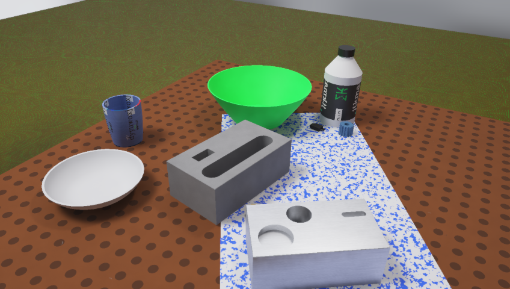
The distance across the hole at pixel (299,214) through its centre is 1.2 inches.
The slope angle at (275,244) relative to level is 0 deg.
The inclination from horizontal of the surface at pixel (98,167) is 35 deg.
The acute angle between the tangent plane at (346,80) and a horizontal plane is 89 deg.
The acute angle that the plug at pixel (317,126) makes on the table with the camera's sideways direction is 41 deg.
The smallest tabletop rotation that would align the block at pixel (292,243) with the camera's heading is 83 deg.
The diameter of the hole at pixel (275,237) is 1.6 inches.
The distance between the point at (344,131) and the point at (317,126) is 2.1 inches.
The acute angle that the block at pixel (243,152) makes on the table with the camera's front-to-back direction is 40 deg.
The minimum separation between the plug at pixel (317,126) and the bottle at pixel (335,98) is 0.7 inches.
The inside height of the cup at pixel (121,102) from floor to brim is 2.6 inches.
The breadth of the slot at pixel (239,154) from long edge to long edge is 1.1 inches.
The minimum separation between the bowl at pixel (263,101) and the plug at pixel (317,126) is 1.6 inches.
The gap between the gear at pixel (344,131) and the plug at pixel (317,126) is 1.0 inches.
